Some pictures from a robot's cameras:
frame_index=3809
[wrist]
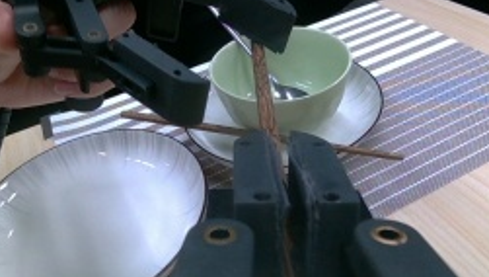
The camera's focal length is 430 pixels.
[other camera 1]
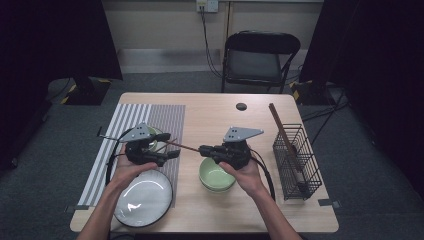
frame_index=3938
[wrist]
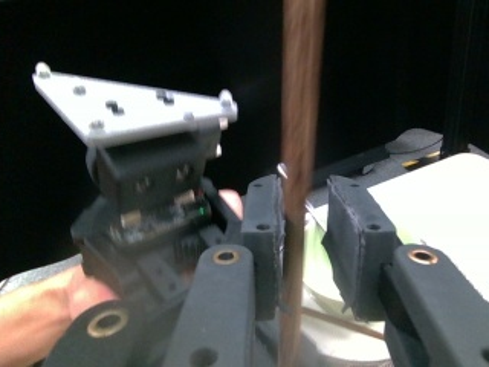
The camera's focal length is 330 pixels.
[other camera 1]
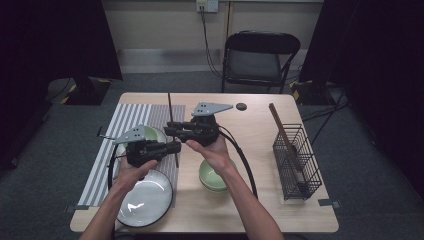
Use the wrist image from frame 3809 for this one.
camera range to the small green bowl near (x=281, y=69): 0.415 meters
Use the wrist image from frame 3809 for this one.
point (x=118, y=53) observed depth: 0.156 meters
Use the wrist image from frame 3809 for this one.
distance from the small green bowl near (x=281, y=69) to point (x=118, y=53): 0.274 meters
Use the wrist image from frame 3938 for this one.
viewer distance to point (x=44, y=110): 1.112 meters
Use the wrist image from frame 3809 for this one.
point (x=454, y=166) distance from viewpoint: 0.341 meters
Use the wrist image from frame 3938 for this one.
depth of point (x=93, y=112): 0.133 meters
